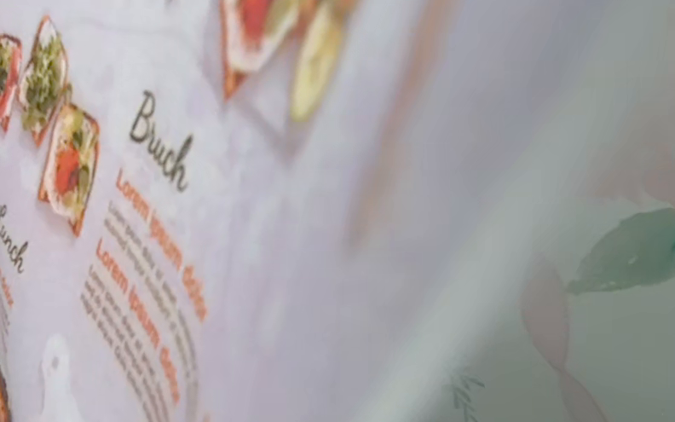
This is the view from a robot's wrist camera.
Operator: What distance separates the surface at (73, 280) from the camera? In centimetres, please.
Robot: Its depth is about 12.6 centimetres.
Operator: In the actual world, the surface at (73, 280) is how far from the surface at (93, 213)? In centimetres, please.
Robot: Around 1.8 centimetres, point to point.
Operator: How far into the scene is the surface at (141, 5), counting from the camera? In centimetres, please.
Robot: Somewhere near 11.0 centimetres.
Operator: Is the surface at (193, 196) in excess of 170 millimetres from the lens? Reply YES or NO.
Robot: NO
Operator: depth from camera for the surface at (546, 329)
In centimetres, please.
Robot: The camera is 55.6 centimetres from the surface at (546, 329).
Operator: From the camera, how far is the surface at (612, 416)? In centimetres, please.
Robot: Roughly 54.0 centimetres.
